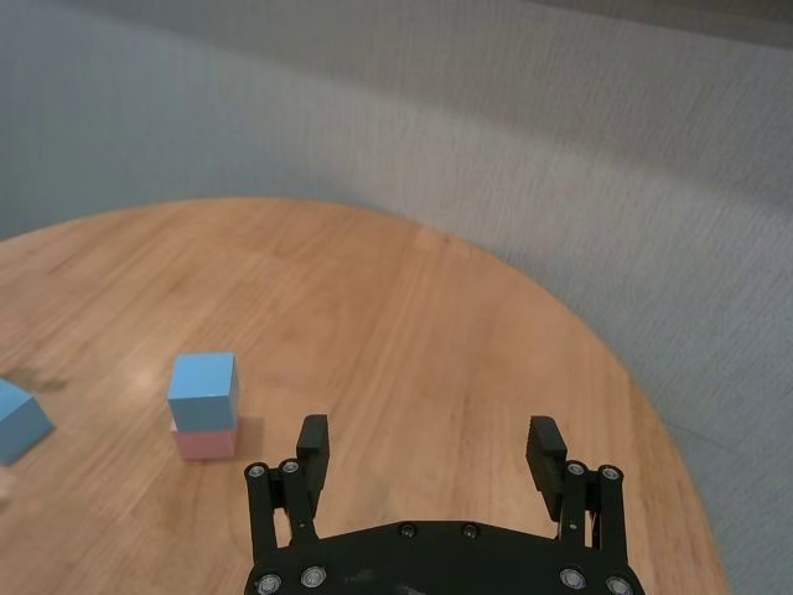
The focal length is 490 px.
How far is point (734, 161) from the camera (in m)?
0.335
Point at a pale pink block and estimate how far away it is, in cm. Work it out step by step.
Pixel: (193, 445)
Edges: (174, 439), (235, 446)
Size in the image = √((235 − 174)² + (446 − 439)²) = 61 px
Actual size ≈ 3.2 cm
Depth = focal length × actual size ÷ size in the image = 490 × 3.2 ÷ 61 = 25.7 cm
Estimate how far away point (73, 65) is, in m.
0.642
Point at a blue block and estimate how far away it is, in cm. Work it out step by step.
Pixel: (205, 389)
Edges: (200, 353), (205, 430)
Size in the image = √((205 − 200)² + (430 − 353)²) = 77 px
Actual size ≈ 4.1 cm
Depth = focal length × actual size ÷ size in the image = 490 × 4.1 ÷ 77 = 26.1 cm
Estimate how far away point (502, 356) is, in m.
0.365
